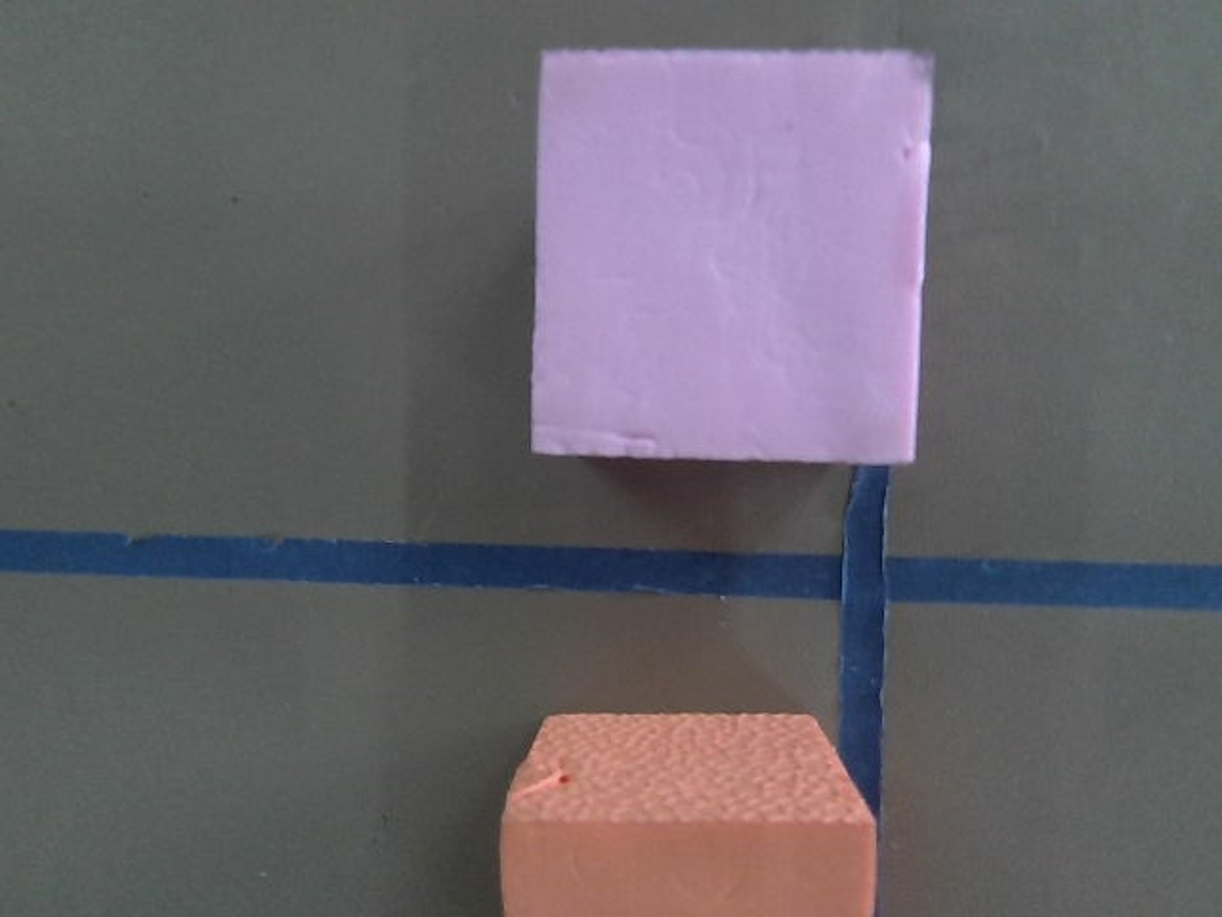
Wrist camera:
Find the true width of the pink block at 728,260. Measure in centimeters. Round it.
Around 6 cm.

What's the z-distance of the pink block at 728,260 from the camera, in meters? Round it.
Around 0.14 m.

